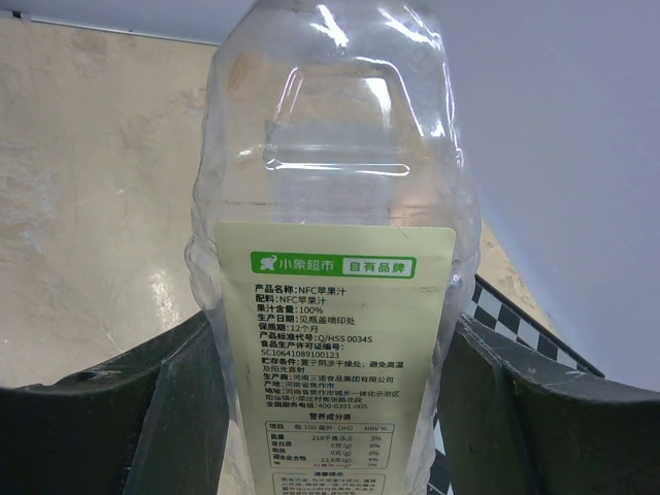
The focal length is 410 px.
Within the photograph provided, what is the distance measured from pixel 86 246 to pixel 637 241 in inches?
27.08

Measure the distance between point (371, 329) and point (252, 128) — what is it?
0.056 meters

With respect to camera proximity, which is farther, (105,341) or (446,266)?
(105,341)

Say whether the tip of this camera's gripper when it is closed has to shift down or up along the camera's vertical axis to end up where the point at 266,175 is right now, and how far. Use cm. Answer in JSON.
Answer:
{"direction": "up", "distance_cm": 3.5}

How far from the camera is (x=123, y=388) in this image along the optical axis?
0.067 m

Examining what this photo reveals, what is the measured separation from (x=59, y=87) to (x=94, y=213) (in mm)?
195

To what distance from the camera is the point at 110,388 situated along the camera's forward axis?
0.064 metres

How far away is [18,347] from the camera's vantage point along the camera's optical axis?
336 mm

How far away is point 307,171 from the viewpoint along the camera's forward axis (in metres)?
0.093

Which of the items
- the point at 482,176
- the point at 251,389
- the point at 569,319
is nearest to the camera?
the point at 251,389

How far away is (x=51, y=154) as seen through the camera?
440 mm

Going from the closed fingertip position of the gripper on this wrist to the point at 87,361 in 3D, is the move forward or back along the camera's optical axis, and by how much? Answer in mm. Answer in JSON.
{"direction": "forward", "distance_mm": 201}

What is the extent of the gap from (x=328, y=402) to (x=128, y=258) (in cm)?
37.5

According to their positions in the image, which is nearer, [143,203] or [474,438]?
[474,438]

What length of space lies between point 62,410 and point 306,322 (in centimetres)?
5.3

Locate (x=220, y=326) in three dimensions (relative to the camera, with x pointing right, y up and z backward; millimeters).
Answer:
(-30, -19, -104)

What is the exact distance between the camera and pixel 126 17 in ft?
2.027

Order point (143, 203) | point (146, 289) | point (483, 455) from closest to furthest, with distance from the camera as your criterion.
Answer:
1. point (483, 455)
2. point (146, 289)
3. point (143, 203)

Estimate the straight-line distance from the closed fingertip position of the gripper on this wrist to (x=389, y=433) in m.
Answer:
0.050

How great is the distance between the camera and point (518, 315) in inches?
23.16

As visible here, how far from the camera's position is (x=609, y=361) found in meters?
0.608

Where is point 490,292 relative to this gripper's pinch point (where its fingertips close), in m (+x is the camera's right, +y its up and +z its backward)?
(0.223, -0.038, -0.440)

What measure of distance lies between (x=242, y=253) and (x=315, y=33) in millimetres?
64

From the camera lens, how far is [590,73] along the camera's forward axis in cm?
57.8

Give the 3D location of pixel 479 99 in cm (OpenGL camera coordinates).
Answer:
(25.5, 27.9, -72.9)

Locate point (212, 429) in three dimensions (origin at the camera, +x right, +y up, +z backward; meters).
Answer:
(-0.034, -0.047, -0.109)
